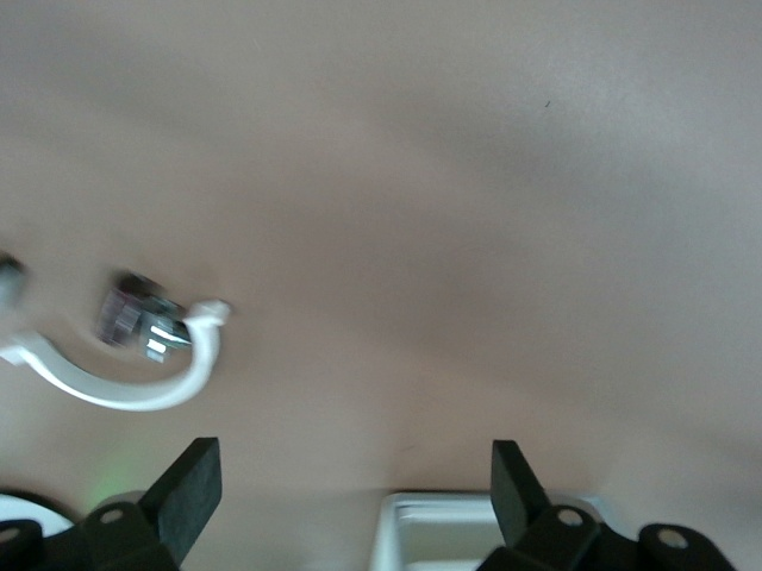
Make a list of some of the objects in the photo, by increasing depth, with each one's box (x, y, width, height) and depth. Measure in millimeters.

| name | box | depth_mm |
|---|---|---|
| white curved handle | [0, 300, 230, 112] | 398 |
| white plastic tray | [369, 492, 242, 79] | 550 |

